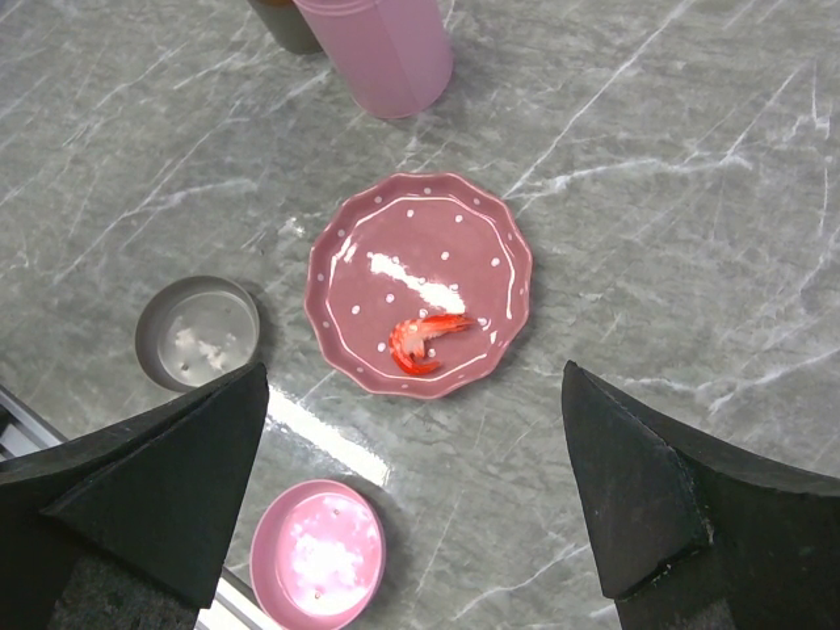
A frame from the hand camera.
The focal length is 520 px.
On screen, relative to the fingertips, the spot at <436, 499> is lower.
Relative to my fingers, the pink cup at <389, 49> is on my left.
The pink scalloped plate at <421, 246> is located 12.3 inches from the end effector's fingertips.
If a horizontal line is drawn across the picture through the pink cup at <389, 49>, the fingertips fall below it.
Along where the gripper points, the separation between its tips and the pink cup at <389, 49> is 13.1 inches.
